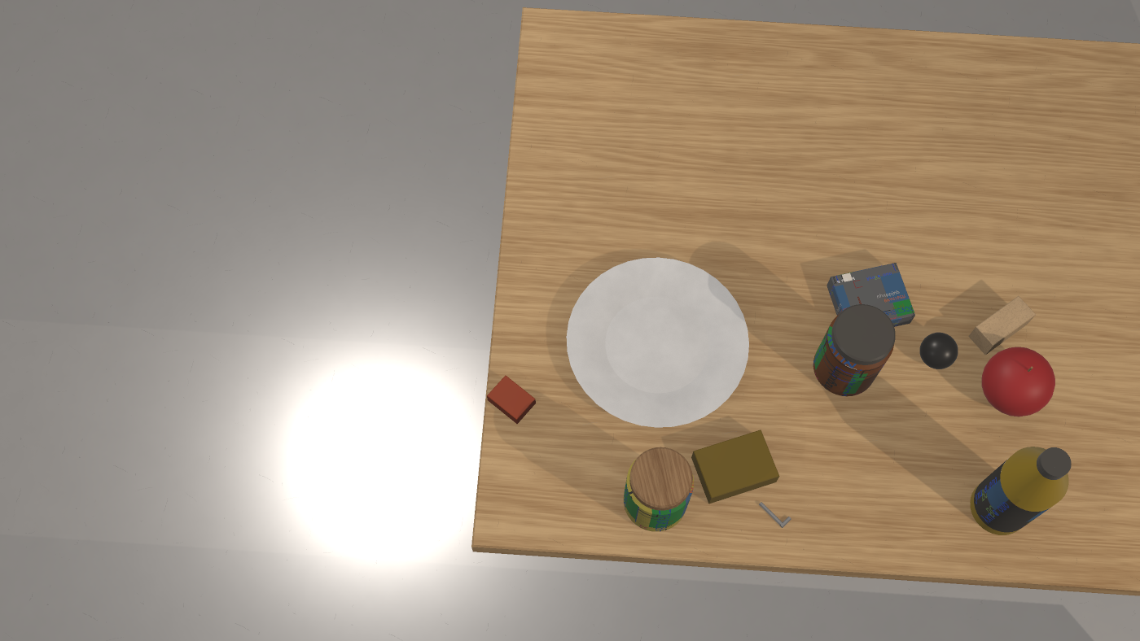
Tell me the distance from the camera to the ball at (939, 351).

~1.48 m

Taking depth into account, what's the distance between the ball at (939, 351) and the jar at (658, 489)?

~0.38 m

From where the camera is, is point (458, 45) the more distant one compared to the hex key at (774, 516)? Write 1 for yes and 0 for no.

1

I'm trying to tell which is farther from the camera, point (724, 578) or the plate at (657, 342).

point (724, 578)

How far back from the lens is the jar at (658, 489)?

~1.35 m

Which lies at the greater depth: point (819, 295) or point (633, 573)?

point (633, 573)

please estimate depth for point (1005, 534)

~1.44 m

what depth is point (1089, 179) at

~1.61 m

